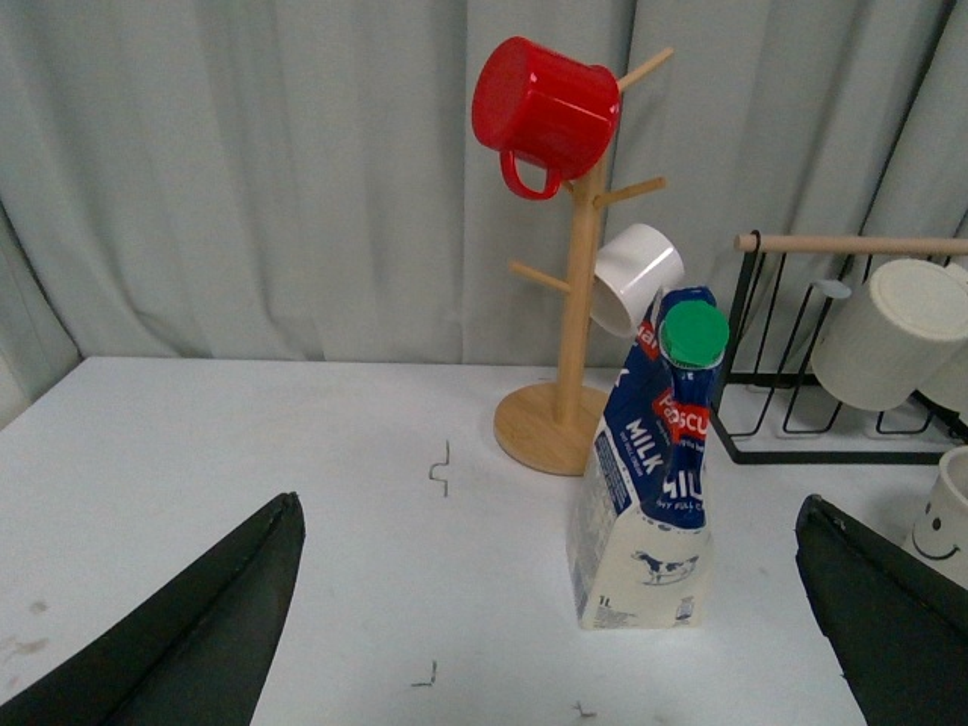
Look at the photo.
1. If the cup and the green cap located at [693, 333] were packed in a box in reverse order from how the photo shows them, which side would the cup be on, right or left? Return JSON.
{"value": "right"}
2. Printed on a clear overhead transparency and flipped over, which side of the cup would the green cap located at [693, 333] show up on, left or right? Return JSON.
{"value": "left"}
3. When sorting by increasing size, is it an error if the cup comes earlier than the green cap located at [693, 333]? Return JSON.
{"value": "yes"}
4. Using top-left origin pixel coordinates, which of the cup or the green cap located at [693, 333] has the minimum vertical coordinate? Return JSON.
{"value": "the cup"}
